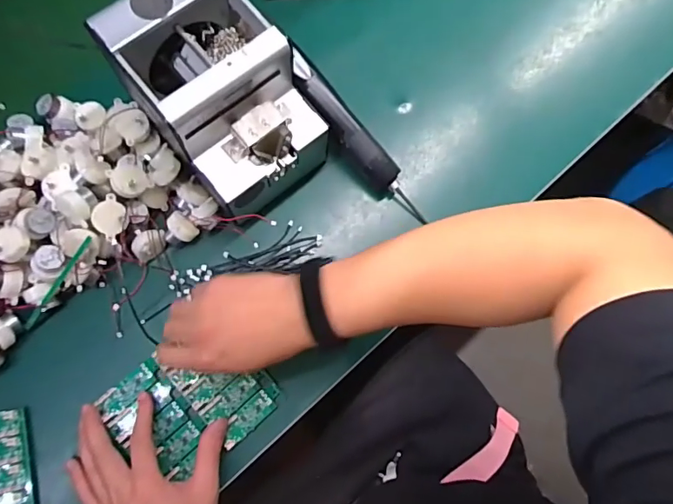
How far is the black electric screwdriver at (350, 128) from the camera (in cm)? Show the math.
Opposite edges: (292, 64), (425, 224)
Real span across the view ≈ 22.2 cm
Apparent span = √((425 - 292)² + (224 - 64)²) = 208 px
Focal length ≈ 490 px
Depth = focal length · real span / apparent span = 490 · 22.2 / 208 = 52.3 cm
